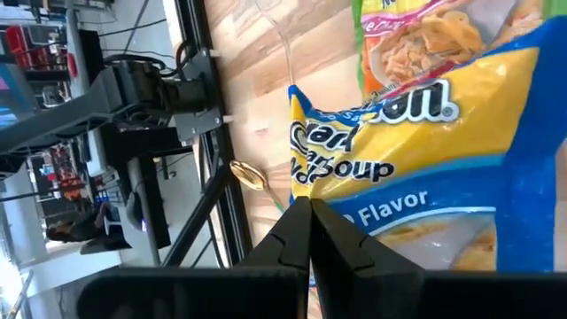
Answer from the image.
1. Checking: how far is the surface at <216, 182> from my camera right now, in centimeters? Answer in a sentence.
The surface at <216, 182> is at a depth of 46.7 cm.
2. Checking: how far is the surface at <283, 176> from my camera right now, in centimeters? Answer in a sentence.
The surface at <283, 176> is at a depth of 39.2 cm.
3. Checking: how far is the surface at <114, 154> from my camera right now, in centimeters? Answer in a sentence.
The surface at <114, 154> is at a depth of 82.6 cm.
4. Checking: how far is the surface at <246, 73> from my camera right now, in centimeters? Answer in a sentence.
The surface at <246, 73> is at a depth of 41.5 cm.
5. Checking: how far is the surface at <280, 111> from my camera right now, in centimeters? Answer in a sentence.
The surface at <280, 111> is at a depth of 37.0 cm.
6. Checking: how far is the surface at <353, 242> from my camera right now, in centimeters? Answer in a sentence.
The surface at <353, 242> is at a depth of 7.0 cm.
